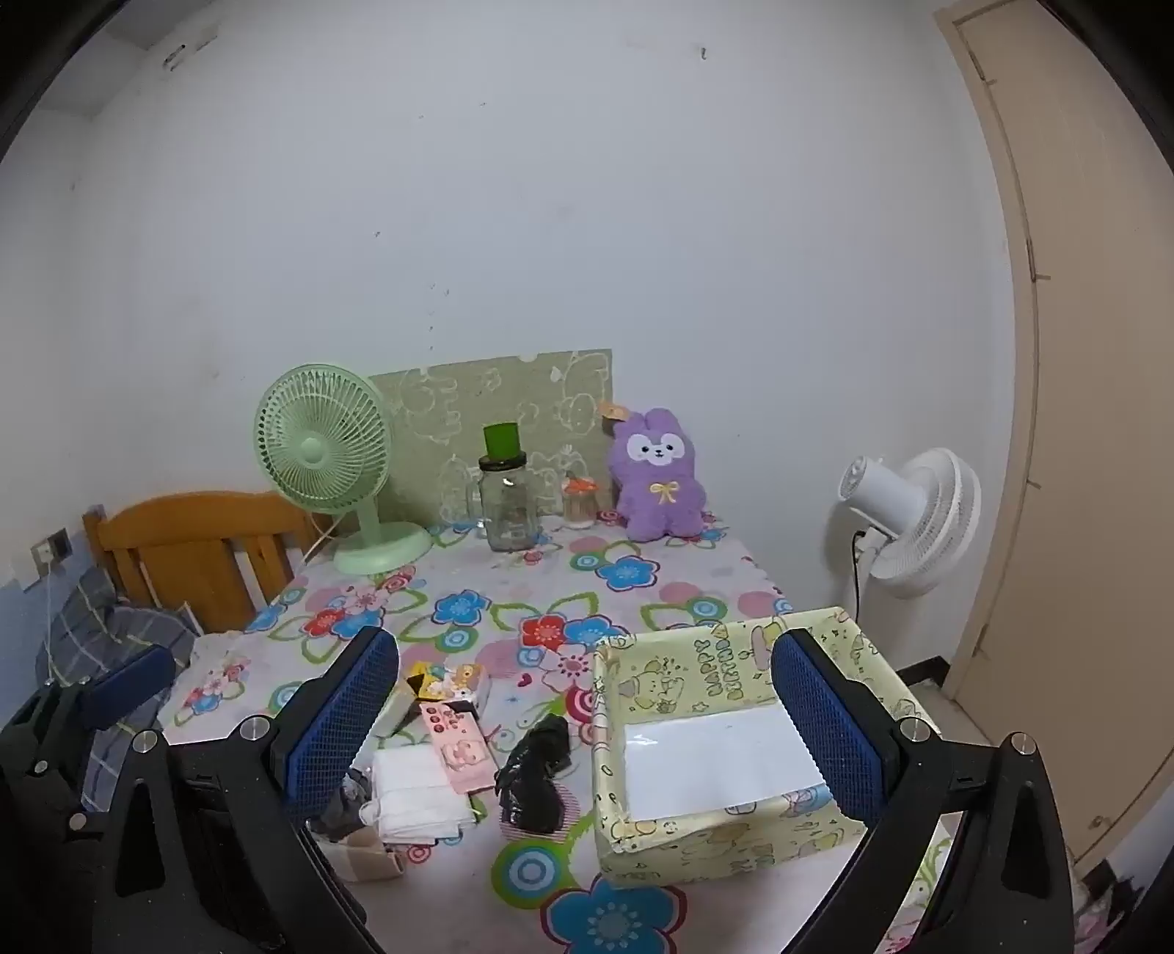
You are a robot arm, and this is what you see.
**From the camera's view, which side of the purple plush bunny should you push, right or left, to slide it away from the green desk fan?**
Left.

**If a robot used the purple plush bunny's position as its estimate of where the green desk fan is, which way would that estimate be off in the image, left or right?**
Right.

